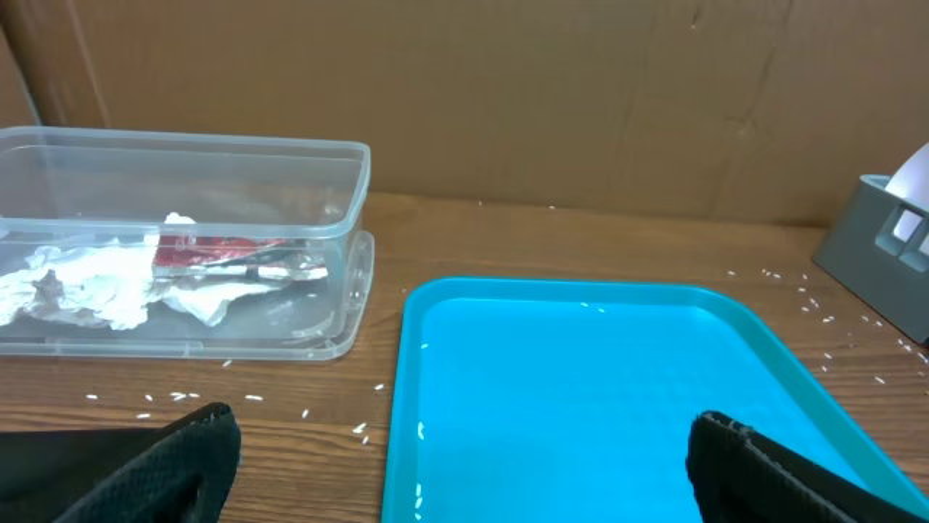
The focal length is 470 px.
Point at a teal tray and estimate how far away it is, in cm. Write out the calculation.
Position in the image: (562, 375)
Edges: (394, 400), (833, 400)
Apparent span = 833 - 394 = 439 px
Physical span ≈ 30.4 cm
Distance = focal length × physical span / apparent span = 470 × 30.4 / 439 = 32.5 cm
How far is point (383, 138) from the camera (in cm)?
58.6
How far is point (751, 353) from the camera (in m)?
0.384
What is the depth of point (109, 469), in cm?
6.5
